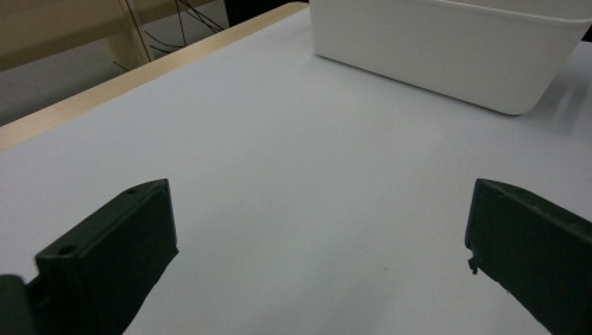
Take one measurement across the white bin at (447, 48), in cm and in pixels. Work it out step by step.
Physical size ≈ 24.4 cm
Edge pixels: (327, 57), (567, 57)
Apparent size = 567 - 327 = 240 px
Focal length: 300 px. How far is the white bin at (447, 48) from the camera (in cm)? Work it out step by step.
Distance from the camera = focal length · physical size / apparent size = 300 · 24.4 / 240 = 30.5 cm
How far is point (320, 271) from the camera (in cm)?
20.0
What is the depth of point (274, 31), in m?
0.494
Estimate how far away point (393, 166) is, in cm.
26.6
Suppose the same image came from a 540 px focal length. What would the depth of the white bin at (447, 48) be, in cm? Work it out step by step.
Distance from the camera = focal length · physical size / apparent size = 540 · 24.4 / 240 = 54.9 cm
